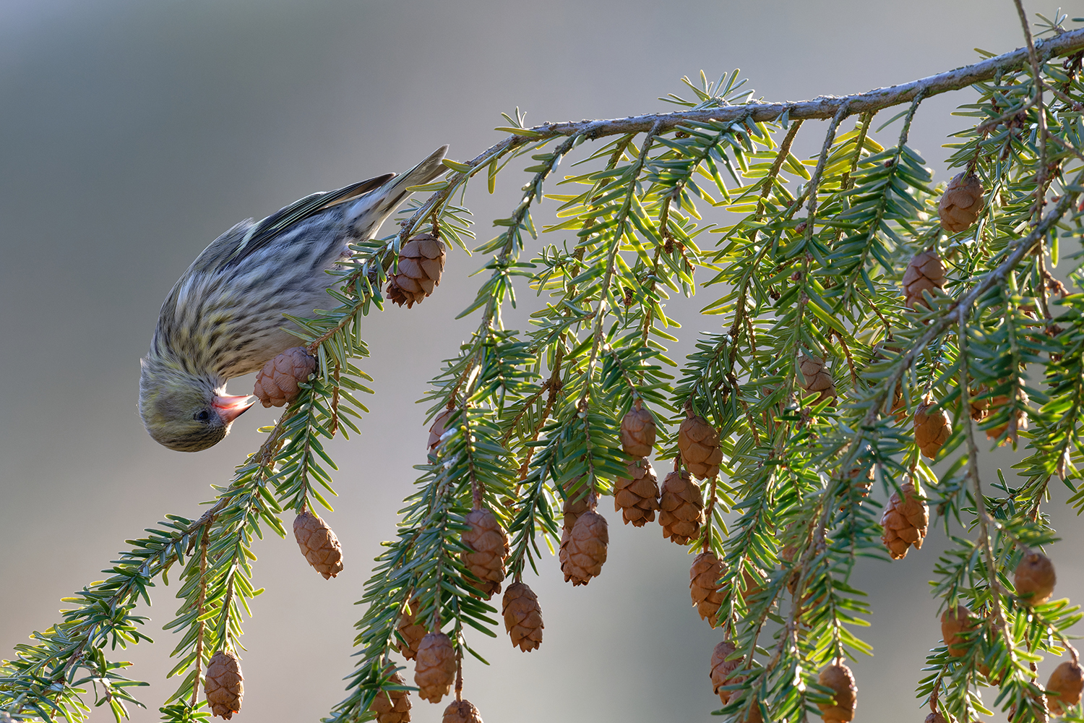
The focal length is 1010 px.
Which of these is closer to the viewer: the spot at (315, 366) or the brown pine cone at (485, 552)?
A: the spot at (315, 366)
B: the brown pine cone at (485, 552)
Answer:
B
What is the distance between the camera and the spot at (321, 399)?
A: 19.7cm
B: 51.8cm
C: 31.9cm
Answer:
C
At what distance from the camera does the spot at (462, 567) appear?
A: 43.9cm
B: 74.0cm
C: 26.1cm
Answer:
C
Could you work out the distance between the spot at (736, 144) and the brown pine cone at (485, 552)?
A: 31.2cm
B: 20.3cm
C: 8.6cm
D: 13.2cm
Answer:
D
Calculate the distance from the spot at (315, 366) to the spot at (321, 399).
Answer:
1.0cm
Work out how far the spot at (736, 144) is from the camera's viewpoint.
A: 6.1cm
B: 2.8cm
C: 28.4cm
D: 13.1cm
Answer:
C
